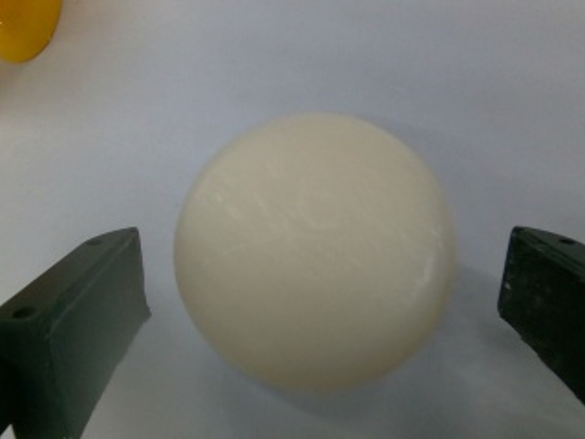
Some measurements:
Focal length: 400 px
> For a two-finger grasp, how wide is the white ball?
~2.5 inches
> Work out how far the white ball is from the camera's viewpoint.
~3.5 inches
